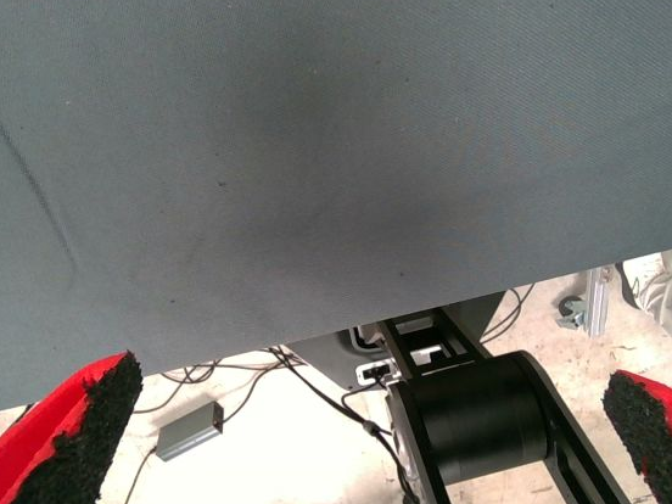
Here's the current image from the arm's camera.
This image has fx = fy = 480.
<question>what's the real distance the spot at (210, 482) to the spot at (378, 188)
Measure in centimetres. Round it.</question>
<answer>roughly 164 centimetres</answer>
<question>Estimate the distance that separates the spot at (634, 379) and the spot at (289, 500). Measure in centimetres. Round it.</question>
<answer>roughly 183 centimetres</answer>
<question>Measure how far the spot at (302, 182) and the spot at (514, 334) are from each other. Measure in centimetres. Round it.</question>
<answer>roughly 137 centimetres</answer>
